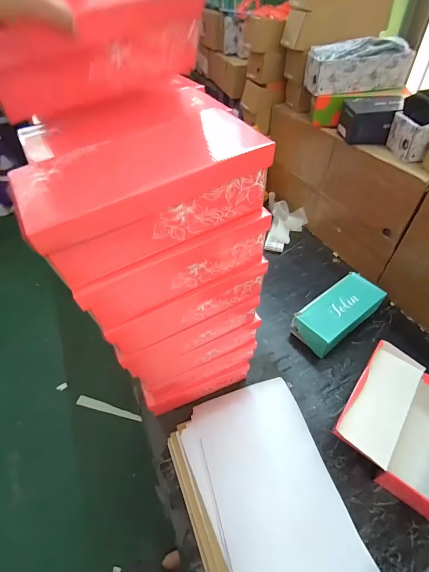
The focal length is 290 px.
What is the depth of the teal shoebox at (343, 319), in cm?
92.9
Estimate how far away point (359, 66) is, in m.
0.88
